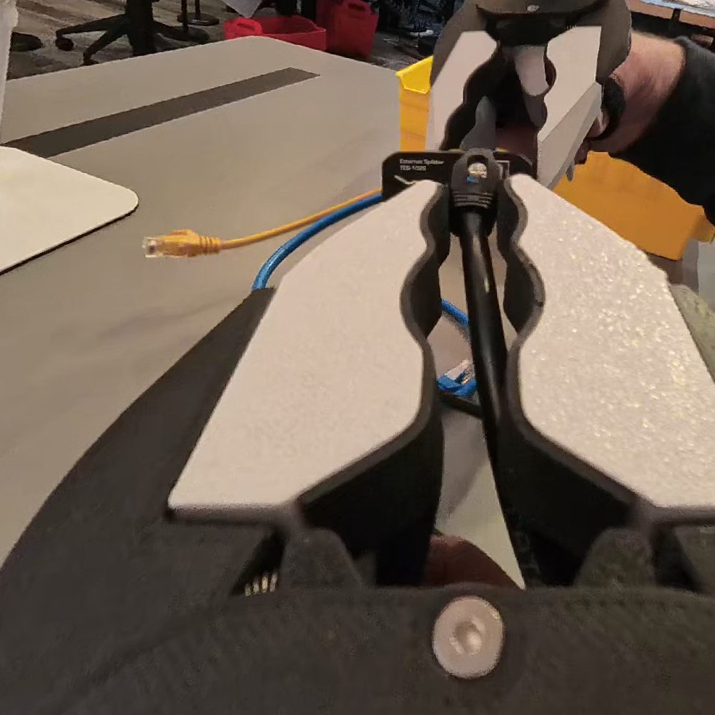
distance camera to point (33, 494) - 11.3 inches
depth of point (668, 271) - 17.5 inches
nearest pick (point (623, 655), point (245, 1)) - point (623, 655)
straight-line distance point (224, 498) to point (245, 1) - 158.1 inches
